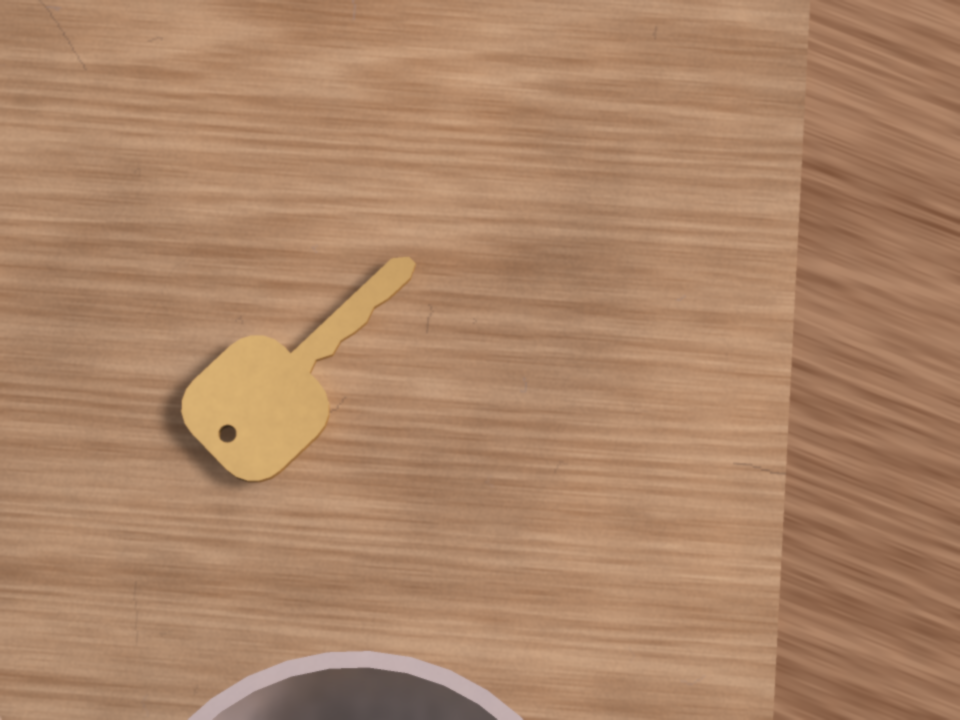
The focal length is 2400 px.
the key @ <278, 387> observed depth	52.4 centimetres.
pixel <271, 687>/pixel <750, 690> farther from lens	Pixel <750, 690>.
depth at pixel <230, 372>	52.5 centimetres.
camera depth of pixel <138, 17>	54.3 centimetres.
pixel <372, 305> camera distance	52.8 centimetres.
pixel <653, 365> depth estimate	52.9 centimetres.
